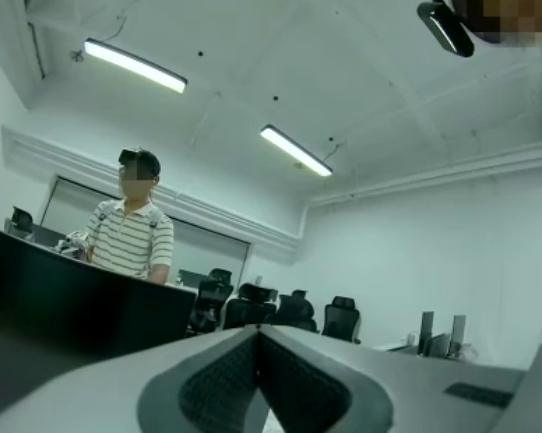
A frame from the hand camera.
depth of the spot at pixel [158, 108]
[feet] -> roughly 9.4 feet
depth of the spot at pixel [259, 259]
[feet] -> roughly 13.1 feet
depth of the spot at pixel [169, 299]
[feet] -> roughly 0.9 feet
